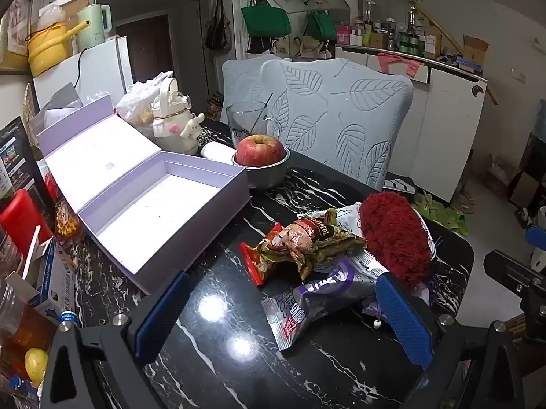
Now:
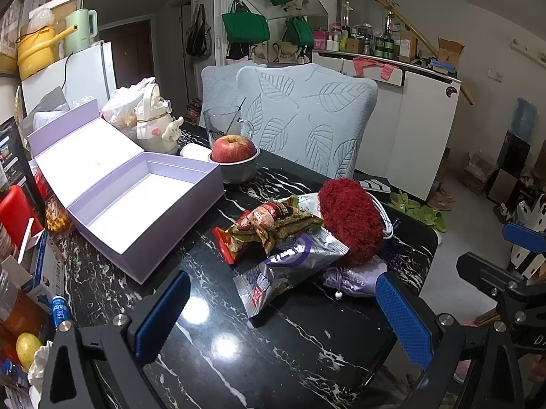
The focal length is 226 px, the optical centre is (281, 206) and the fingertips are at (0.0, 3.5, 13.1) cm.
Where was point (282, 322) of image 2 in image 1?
[315, 353]
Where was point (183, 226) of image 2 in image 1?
[204, 238]
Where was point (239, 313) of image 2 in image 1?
[267, 342]
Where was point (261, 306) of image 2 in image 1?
[294, 339]
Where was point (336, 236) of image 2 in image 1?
[380, 261]
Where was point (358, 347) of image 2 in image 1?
[393, 379]
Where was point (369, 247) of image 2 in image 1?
[418, 276]
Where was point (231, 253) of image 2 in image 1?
[259, 273]
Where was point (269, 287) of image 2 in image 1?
[304, 318]
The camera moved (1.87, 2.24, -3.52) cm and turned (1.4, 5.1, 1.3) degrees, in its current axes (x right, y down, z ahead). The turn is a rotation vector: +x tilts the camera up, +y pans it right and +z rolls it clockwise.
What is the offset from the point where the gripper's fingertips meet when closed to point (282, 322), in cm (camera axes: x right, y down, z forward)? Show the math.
In image 1: (315, 353)
Lens distortion: too large to triangulate
Depth ≈ 21.6 cm
Right of the camera ≈ 0.2 cm
Down from the camera ≈ 12.3 cm
From the fingertips = (right, down, depth) − fingertips = (0.2, 12.3, 21.6) − (0.0, 3.5, 13.1) = (0.2, 8.8, 8.5) cm
Is that point where the fingertips would close? no
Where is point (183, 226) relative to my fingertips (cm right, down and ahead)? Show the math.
In image 1: (204, 238)
Lens distortion: small
Without the rotation = (204, 238) rotated by (-1.4, -5.1, -1.3) degrees = (181, 247)
Disparity in y = 247 − 226 = 21 px
Pixels from centre = 247 − 206 = 41 px
Depth = (focal length × move down − pixels from centre × move ahead) ÷ disparity = (226 × 2.24 − 41 × (-3.52)) ÷ 21 = (506.24 − (-144.32)) ÷ 21 = 650.56 ÷ 21 = 31.0 cm
Right of the camera ≈ -14.4 cm
Down from the camera ≈ 3.0 cm
From the fingertips = (right, down, depth) − fingertips = (-14.4, 3.0, 31.0) − (0.0, 3.5, 13.1) = (-14.4, -0.5, 17.9) cm
Is that point where the fingertips would close? no
